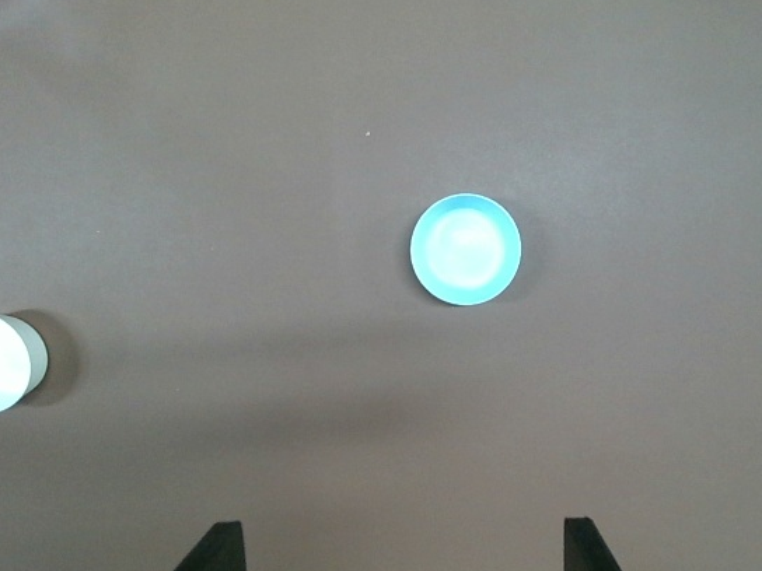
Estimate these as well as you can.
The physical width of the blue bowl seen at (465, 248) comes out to 12.5cm.
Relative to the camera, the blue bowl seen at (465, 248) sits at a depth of 62.8cm.
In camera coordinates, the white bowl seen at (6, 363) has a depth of 60.6cm.
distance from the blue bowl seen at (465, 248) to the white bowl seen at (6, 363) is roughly 53.6cm
